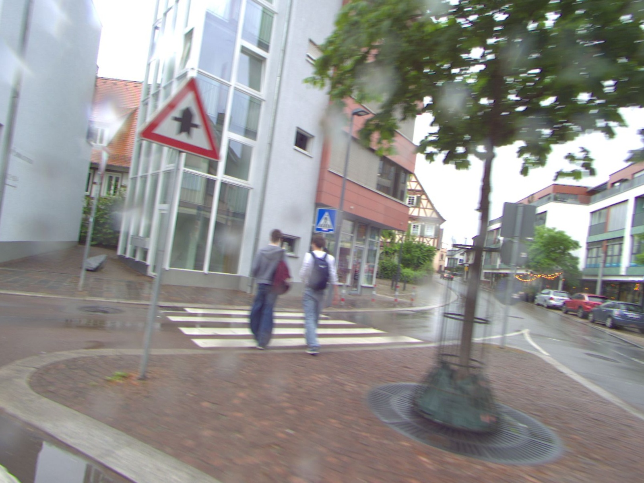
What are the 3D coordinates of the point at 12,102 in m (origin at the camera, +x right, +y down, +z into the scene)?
(-7.83, -3.38, 10.14)

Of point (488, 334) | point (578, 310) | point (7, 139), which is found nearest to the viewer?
point (488, 334)

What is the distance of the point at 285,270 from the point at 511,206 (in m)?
5.49

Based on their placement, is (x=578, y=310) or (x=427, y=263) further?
(x=427, y=263)

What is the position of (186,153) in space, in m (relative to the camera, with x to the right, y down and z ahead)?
(-1.36, -0.85, 4.01)

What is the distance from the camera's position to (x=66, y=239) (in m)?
16.2

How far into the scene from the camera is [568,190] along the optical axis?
43.8 m

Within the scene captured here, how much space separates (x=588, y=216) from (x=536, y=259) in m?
9.57

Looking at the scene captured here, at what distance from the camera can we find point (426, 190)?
4257 cm

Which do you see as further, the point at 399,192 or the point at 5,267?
the point at 399,192

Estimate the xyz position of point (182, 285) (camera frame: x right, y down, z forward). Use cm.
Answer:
(-432, 131, 1223)

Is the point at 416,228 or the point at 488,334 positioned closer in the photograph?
the point at 488,334

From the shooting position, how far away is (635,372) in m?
8.41

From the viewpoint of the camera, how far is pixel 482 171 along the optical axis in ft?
13.8

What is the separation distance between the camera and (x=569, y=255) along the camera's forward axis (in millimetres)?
34444

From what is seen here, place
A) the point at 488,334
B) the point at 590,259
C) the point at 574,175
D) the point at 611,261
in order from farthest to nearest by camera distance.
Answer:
the point at 590,259
the point at 611,261
the point at 574,175
the point at 488,334

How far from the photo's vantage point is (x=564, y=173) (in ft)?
15.8

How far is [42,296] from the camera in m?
7.86

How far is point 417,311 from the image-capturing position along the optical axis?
15.6 m

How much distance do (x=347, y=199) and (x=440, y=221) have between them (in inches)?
1122

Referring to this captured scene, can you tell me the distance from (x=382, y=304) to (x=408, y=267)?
79.5 ft

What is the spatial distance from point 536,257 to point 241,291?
29242mm

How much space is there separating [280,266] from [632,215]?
113ft
